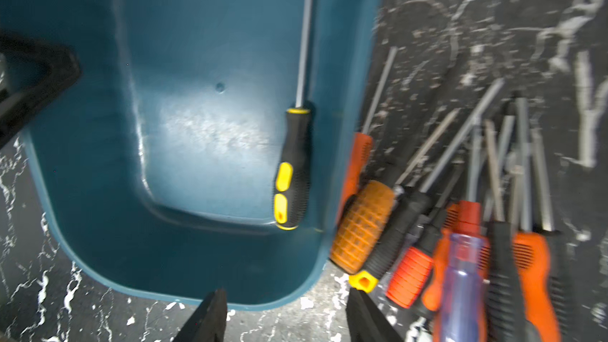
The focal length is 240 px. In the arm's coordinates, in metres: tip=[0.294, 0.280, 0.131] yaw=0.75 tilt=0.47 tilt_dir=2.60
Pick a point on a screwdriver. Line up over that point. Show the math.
Screwdriver: at (291, 179)
Spot straight below the gripper: (305, 241)
Offset right in the picture ≈ -0.010 m
Offset up in the picture ≈ 0.041 m
Picture right, in the arm's axes = (cos(yaw), sin(yaw)) = (cos(0.75), sin(0.75)) = (0.732, 0.682)
Picture up, in the arm's axes = (-sin(yaw), cos(yaw)) = (-0.682, 0.732)
Move = offset right * picture right + offset up * picture up = -0.010 * (0.732, 0.682) + 0.041 * (-0.682, 0.732) = (-0.035, 0.023) m
New position = tip + move = (0.294, 0.280) + (-0.035, 0.023) = (0.259, 0.303) m
Length of the move = sqrt((-0.035)^2 + 0.023^2) = 0.042 m
Lined up before moving (within 0.02 m)? 0.042 >= 0.02, so no
